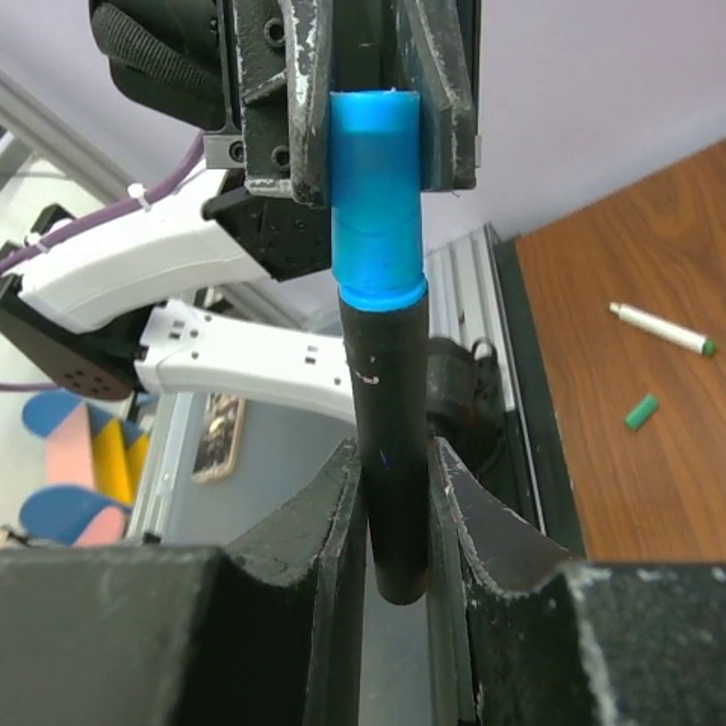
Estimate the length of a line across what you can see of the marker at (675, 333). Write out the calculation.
True size: about 10.4 cm
Edges: (610, 307), (715, 350)
Apparent size = sqrt((715 - 610)^2 + (350 - 307)^2) = 113 px
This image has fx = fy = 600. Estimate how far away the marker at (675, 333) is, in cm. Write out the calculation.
Depth = focal length * true size / apparent size = 600 * 10.4 / 113 = 55.2 cm
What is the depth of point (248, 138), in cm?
15.0
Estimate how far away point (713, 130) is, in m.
0.61
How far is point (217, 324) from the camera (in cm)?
45.2
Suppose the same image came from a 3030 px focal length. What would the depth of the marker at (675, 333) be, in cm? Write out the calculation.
Depth = focal length * true size / apparent size = 3030 * 10.4 / 113 = 278.9 cm
